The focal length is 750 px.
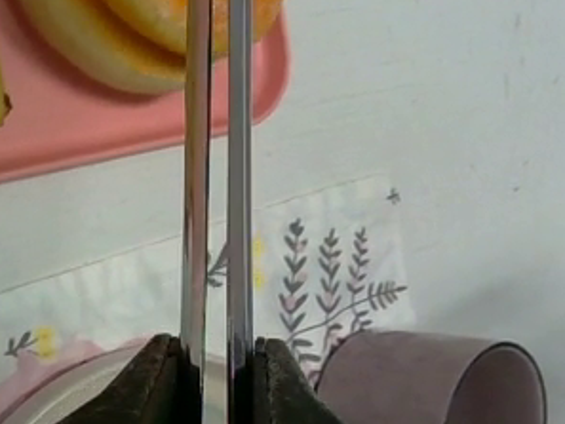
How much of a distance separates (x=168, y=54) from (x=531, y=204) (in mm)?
336

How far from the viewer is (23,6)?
0.264 metres

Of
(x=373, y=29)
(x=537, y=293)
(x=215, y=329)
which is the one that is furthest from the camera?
(x=537, y=293)

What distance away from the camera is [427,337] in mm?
375

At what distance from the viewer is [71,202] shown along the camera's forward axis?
0.295 meters

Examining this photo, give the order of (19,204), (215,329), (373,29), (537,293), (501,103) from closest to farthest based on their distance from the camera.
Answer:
(19,204) < (215,329) < (373,29) < (501,103) < (537,293)

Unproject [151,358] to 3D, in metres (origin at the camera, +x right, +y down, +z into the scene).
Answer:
(-0.023, 0.025, 0.126)

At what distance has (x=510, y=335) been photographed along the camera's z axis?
0.508 meters

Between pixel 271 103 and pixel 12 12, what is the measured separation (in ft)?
0.412

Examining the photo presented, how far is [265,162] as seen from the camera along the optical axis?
36.3 cm

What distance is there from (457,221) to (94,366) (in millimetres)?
259

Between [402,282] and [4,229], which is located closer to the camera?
[4,229]

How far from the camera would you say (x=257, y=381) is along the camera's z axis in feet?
0.374

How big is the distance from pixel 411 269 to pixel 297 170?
0.105 m

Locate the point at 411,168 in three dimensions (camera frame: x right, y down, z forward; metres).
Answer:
(0.074, -0.024, 0.437)

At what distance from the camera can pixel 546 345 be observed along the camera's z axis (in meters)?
0.542

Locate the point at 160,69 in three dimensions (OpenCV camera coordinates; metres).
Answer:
(-0.045, -0.052, 0.277)

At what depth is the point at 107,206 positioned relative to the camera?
1.003 ft

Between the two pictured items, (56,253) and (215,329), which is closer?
(56,253)

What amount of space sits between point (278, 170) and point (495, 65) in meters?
0.200

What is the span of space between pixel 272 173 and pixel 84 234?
0.343 ft

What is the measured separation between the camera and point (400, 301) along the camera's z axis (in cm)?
43.0

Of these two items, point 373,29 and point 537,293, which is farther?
point 537,293
